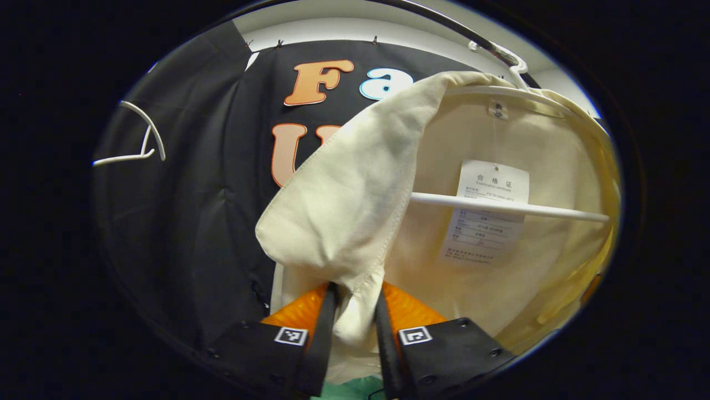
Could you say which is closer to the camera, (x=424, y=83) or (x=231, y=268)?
(x=424, y=83)

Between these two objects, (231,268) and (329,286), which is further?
(231,268)

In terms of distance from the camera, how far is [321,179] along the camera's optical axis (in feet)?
0.343

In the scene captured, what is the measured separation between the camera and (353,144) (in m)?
0.104

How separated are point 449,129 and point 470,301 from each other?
0.159 metres

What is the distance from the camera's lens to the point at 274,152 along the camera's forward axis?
0.636 meters

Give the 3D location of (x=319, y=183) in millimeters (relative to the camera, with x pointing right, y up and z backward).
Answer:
(-20, 13, -105)

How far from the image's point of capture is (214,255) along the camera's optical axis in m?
0.569

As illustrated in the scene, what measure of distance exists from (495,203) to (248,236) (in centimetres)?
91.5

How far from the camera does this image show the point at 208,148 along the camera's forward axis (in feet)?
1.752

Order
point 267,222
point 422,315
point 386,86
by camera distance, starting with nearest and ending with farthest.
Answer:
point 422,315, point 267,222, point 386,86

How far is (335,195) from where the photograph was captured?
0.103 meters

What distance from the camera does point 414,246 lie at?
12.6cm

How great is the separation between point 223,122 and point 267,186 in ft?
1.439

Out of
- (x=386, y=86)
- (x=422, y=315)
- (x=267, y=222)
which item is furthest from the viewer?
(x=386, y=86)

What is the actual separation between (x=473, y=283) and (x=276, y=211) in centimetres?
15.9

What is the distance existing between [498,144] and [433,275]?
123 millimetres

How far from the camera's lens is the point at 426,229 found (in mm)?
118

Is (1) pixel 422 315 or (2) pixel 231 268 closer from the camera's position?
(1) pixel 422 315

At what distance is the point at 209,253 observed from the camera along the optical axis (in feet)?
1.796

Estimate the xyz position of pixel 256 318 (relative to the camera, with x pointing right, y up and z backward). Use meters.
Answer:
(-0.565, -0.756, -0.701)

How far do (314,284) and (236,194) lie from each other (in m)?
0.774

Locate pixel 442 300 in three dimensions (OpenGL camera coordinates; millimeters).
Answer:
(75, -94, -116)
